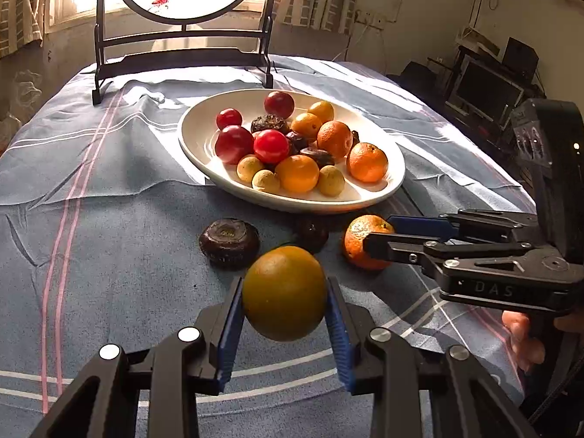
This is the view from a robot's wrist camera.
Moving the plate near (198, 132) horizontally to reach the cloth near (74, 252): right or left?
a. left
b. right
a
With respect to the plate near (198, 132), does the cloth near (74, 252) appear down or up in the frame?
a. up
b. down
b
I need the cloth near (74, 252) at the orange near (297, 173). Do I move it left or right in the picture?
a. left
b. right
b
Which horizontal direction does the red fruit near (234, 142) take toward the cloth near (74, 252) in this image, right or left?
a. left
b. right
a
Camera-relative depth: does the plate near (198, 132) move closer or farther to get to the cloth near (74, 252)?
a. closer
b. farther
a
Does the orange near (297, 173) stay within the width that fits between gripper fingers opened to 2 centimeters?
a. Yes
b. No
b
At a 2 centimeters opening, is the red fruit near (234, 142) narrow enough for the gripper fingers?
a. No
b. Yes
a
